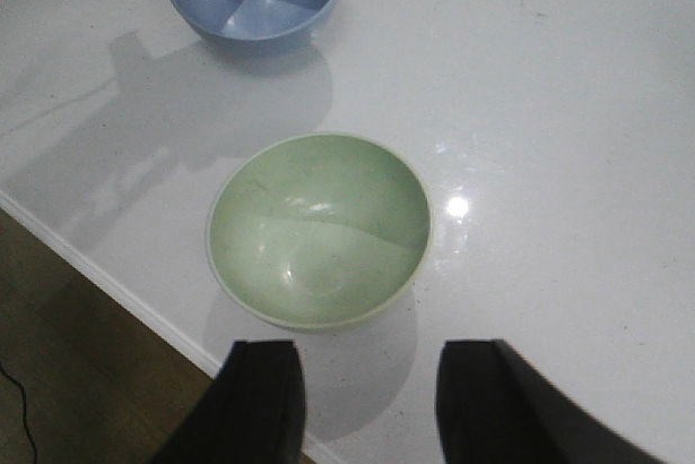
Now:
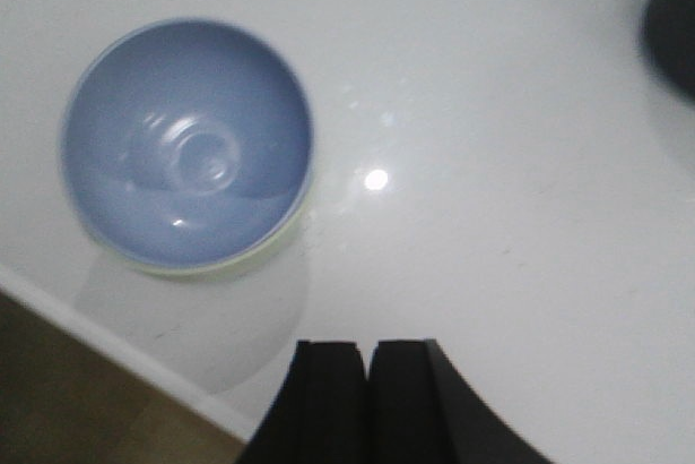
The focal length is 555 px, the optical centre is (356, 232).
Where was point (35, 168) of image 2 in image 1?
[170, 209]
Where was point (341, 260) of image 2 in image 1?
[450, 317]
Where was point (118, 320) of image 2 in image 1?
hidden
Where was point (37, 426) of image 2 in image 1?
[132, 428]
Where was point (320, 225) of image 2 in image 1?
[429, 280]
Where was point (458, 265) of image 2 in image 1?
[570, 331]
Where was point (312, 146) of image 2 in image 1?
[432, 209]
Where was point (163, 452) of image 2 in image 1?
hidden
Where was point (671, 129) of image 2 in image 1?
out of view
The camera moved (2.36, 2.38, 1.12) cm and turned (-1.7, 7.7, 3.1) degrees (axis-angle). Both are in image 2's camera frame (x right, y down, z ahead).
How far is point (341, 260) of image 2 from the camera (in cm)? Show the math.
In image 1: (450, 317)
Lens distortion: small
Without the rotation = (450, 317) rotated by (1.7, -7.7, -3.1) degrees = (378, 296)
Disparity in x = 378 - 341 = 37 px
Pixels from centre = 378 - 356 = 22 px
Depth = (focal length * move right - pixels from centre * move ahead) / disparity = (555 * 2.36 - 22 * 1.12) / 37 = (1309.8 - 24.64) / 37 = 1285.16 / 37 = 34.7 cm
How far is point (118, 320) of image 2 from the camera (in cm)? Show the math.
In image 1: hidden, so can't triangulate
Estimated depth: about 33.3 cm
